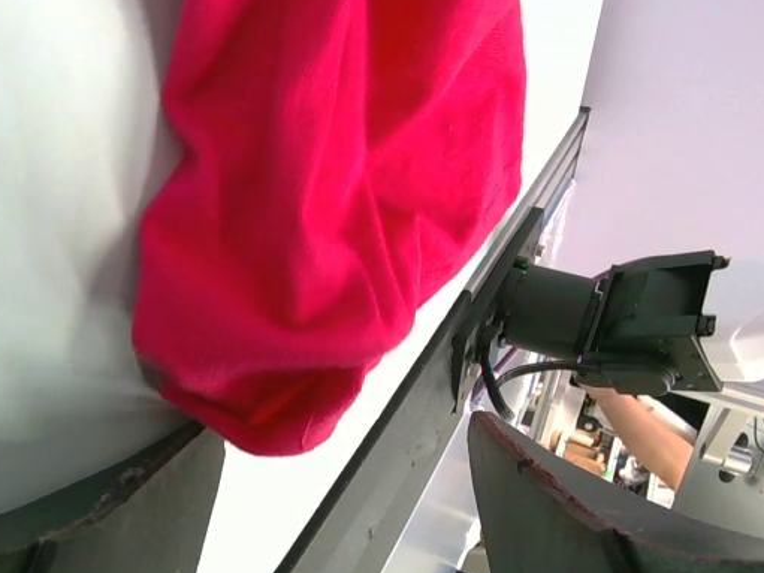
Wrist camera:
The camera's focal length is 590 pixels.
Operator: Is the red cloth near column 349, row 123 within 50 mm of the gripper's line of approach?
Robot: no
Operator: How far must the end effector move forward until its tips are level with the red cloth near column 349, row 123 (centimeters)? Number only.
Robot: 2.8
